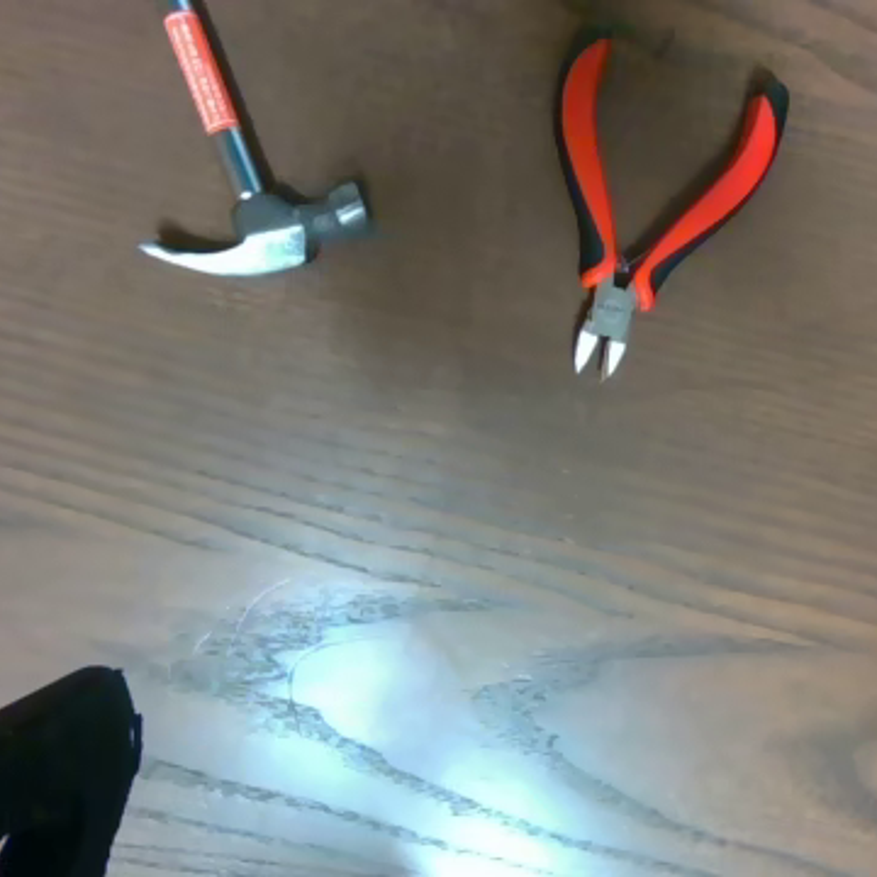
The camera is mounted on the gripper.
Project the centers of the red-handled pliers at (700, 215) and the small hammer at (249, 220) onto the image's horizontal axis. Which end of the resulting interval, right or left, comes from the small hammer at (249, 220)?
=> left
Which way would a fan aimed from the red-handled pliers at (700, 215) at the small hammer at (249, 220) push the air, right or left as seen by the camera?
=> left
